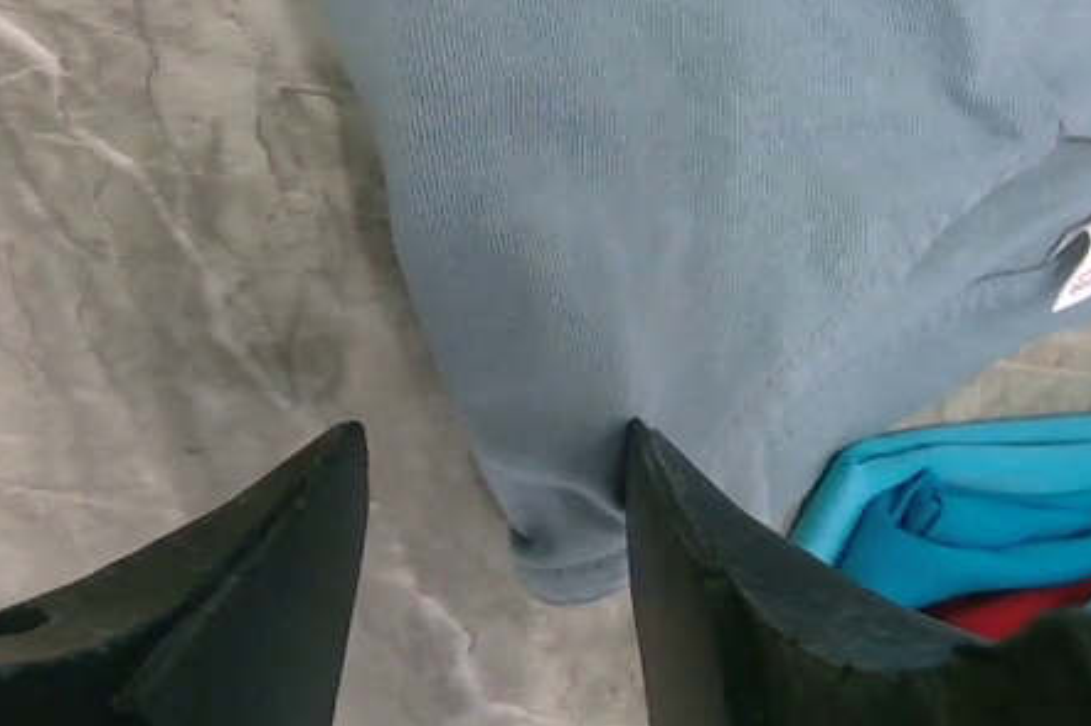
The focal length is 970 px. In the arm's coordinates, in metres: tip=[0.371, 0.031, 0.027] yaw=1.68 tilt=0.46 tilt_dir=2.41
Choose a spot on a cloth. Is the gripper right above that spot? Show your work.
Cloth: at (757, 55)
Where the gripper would land: (470, 406)
Offset right in the picture: about 0.047 m
Offset up in the picture: about 0.051 m
Picture right, in the arm's axes = (cos(yaw), sin(yaw)) = (cos(1.68), sin(1.68)) = (-0.109, 0.994)
Picture up, in the arm's axes = (-sin(yaw), cos(yaw)) = (-0.994, -0.109)
Move = offset right * picture right + offset up * picture up = 0.047 * (-0.109, 0.994) + 0.051 * (-0.994, -0.109) = (-0.056, 0.041) m
Goal = tip + move = (0.371, 0.031) + (-0.056, 0.041) = (0.315, 0.072) m
Distance to move = sqrt((-0.056)^2 + 0.041^2) = 0.069 m
Lined up (within 0.02 m)? 0.069 >= 0.02, so no
